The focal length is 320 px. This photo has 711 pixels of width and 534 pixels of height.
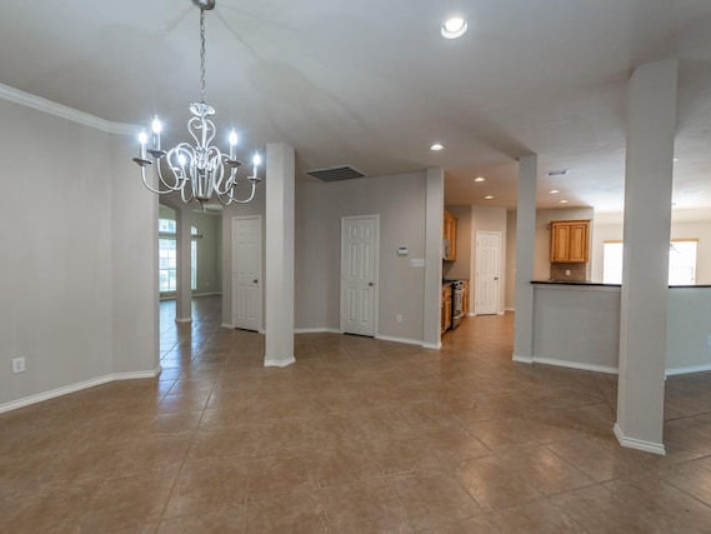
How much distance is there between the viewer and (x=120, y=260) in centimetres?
349

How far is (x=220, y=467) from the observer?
210cm

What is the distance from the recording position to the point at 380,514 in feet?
5.63

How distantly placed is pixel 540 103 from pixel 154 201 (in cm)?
399

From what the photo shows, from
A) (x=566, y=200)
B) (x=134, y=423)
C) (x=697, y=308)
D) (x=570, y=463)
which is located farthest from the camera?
(x=566, y=200)

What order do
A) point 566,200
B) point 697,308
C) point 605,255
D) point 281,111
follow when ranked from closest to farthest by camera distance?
point 281,111 → point 697,308 → point 566,200 → point 605,255

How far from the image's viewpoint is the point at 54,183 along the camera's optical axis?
3059mm

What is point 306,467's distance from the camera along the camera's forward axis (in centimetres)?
211

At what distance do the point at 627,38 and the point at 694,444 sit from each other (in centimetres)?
290

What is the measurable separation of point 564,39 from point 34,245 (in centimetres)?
451

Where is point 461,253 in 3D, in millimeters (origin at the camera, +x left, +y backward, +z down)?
(-2639, -7945, -343)

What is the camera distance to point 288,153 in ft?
13.1

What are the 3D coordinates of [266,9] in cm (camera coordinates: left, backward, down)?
(51, -185, -148)

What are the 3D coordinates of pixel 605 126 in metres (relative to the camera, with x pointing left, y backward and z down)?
(-2.60, -3.32, -1.46)

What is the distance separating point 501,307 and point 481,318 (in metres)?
1.01

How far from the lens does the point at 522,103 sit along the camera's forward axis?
9.42ft

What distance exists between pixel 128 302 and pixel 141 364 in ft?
2.34

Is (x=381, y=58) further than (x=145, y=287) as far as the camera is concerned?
No

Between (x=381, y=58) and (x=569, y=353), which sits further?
(x=569, y=353)

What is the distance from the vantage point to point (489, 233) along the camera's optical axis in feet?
26.5

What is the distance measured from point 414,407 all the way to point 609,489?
4.71 feet

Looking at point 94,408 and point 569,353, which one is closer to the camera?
point 94,408

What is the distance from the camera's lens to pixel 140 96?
112 inches
